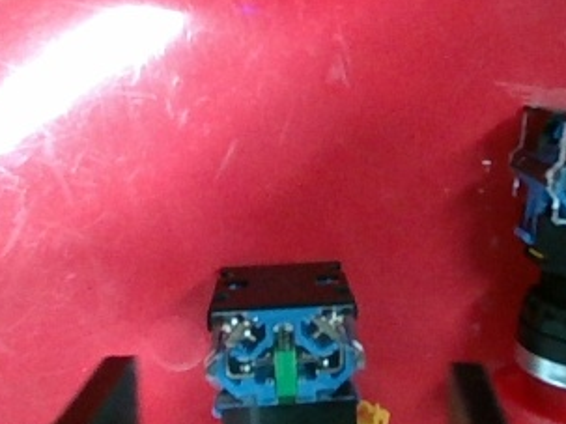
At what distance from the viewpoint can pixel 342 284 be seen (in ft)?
0.584

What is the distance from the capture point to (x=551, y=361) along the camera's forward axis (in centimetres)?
17.3

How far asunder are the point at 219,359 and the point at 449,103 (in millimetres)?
84

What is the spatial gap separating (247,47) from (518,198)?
3.18 inches

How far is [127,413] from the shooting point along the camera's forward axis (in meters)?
0.158

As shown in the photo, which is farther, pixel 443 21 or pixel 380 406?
pixel 380 406

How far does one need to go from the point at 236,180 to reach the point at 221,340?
0.042 meters

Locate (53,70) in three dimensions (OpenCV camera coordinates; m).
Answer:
(-0.056, -0.035, 0.179)

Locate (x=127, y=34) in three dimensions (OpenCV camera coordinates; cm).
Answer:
(-3.8, -4.3, 17.7)

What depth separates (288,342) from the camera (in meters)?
0.168

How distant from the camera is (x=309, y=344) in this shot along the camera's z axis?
168mm

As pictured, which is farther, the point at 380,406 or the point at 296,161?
the point at 380,406

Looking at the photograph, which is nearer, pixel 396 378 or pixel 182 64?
pixel 182 64

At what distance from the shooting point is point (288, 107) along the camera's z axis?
182mm

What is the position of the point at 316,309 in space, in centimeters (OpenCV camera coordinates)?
(0.8, 2.2, 16.6)

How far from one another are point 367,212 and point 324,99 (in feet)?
0.105

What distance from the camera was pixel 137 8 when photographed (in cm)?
17.5

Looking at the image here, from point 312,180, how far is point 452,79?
4.4 centimetres

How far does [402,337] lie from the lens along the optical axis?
0.661 feet

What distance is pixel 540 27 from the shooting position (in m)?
0.177

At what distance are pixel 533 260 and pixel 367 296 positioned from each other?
0.045 metres
